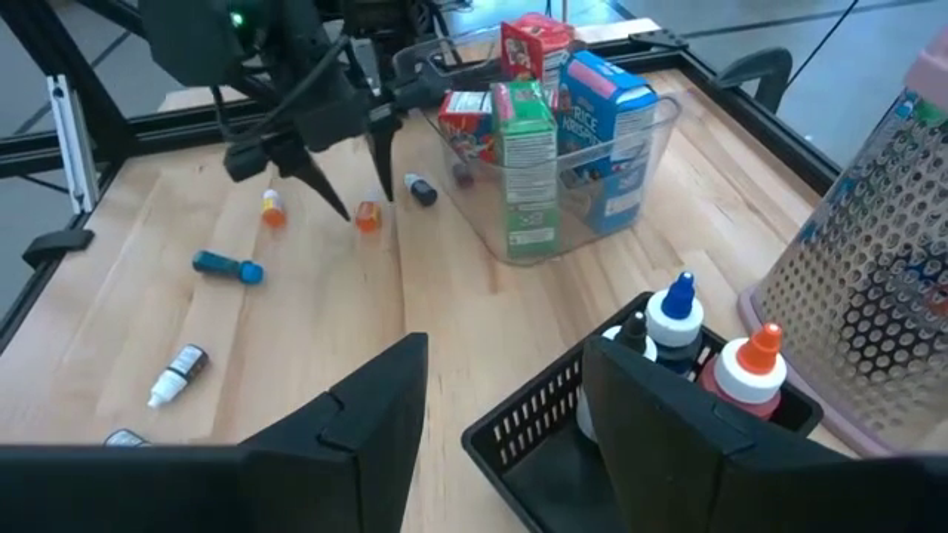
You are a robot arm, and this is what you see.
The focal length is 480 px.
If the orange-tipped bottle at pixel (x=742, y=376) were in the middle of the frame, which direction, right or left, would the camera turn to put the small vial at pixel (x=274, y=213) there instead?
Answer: Left
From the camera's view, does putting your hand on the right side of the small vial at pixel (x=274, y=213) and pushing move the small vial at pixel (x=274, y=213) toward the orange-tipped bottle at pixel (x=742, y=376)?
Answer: No
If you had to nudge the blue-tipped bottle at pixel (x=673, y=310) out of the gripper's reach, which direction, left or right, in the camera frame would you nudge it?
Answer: Right
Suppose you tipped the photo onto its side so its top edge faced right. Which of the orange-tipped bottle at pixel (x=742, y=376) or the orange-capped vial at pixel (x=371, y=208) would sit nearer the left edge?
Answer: The orange-tipped bottle
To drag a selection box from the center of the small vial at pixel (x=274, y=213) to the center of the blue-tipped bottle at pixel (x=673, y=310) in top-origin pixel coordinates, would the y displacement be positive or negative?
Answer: Positive
